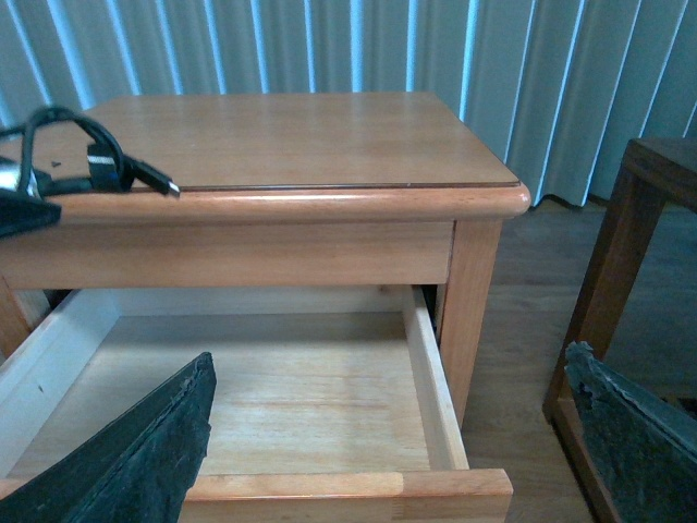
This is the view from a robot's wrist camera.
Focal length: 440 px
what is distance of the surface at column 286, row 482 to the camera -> I'd say 22.5 centimetres.
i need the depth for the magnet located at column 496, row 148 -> I don't see any magnet in this image.
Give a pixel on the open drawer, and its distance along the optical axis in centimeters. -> column 327, row 381, 41.5 centimetres
